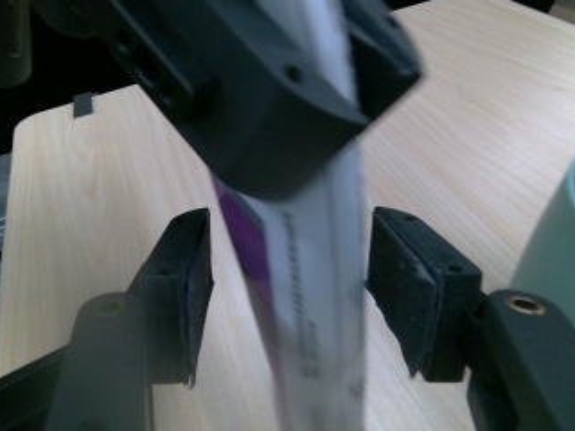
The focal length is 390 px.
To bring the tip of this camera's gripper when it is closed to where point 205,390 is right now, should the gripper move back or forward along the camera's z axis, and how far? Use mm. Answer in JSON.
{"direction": "forward", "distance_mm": 91}

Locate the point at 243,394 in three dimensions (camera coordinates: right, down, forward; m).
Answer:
(-0.023, 0.093, 0.202)

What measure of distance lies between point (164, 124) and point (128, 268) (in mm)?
172

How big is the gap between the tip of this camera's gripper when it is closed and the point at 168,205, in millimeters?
209

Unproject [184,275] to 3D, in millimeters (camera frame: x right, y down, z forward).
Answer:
(-19, 11, 72)

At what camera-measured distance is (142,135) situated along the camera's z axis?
36.7 centimetres

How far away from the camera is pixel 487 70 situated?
1.323ft

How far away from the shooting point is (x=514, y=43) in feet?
1.432

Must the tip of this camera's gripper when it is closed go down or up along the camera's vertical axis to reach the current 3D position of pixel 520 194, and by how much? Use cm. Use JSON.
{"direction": "up", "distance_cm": 2.1}

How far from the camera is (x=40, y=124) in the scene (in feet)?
1.284

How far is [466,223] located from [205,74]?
0.252 meters

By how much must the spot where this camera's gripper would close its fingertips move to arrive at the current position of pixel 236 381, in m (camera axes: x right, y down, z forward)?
(-0.027, 0.082, 0.093)

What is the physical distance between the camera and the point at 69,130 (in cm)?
38.1

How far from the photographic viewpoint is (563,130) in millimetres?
333

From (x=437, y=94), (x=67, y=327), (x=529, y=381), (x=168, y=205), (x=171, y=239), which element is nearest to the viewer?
(x=529, y=381)

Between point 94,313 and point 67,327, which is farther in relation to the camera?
point 67,327

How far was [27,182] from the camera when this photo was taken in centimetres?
33.0

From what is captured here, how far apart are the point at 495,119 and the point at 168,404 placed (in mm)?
336

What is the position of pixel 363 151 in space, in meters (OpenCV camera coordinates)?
(0.062, -0.053, 0.329)

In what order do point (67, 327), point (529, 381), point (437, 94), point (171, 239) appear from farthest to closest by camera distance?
point (437, 94), point (67, 327), point (171, 239), point (529, 381)

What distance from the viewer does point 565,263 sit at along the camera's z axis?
15.3 cm

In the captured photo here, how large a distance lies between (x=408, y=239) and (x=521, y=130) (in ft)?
1.010

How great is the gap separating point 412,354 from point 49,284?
0.831 feet

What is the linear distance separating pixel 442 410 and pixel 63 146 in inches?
14.74

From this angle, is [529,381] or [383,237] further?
[383,237]

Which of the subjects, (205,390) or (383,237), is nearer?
(383,237)

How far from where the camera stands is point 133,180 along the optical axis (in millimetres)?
322
